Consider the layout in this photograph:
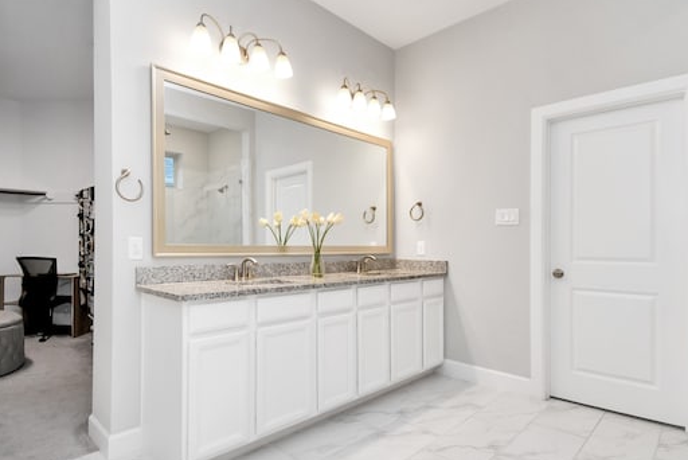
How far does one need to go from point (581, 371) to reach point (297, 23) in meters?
3.14

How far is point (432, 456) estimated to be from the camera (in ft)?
6.94

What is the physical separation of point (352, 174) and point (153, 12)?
1787 mm

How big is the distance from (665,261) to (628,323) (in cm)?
44

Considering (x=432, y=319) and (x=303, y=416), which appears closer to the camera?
(x=303, y=416)

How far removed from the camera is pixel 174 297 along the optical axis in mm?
1790

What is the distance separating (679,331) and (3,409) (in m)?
4.22

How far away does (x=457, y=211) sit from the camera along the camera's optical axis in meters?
3.42

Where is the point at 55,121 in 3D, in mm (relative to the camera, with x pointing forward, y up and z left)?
(5177, 1400, 3740)

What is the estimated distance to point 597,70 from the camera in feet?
9.34

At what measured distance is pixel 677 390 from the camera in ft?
8.42

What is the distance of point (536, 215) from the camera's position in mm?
3014

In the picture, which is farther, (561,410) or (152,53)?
(561,410)

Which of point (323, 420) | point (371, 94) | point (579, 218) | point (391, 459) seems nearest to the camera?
point (391, 459)

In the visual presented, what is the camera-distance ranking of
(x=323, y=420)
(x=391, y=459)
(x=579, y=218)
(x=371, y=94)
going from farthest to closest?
(x=371, y=94) > (x=579, y=218) > (x=323, y=420) > (x=391, y=459)

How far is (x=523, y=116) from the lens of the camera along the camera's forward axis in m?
3.13

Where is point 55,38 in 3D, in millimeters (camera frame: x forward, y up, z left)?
(3610, 1712, 2585)

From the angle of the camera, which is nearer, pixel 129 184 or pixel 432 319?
pixel 129 184

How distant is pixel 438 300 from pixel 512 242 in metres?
0.72

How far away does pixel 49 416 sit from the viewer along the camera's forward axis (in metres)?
2.41

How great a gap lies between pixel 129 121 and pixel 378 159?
6.95 ft

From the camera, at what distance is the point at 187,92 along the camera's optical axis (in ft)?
7.72

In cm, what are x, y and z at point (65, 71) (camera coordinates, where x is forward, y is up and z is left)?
(431, 169, 299)
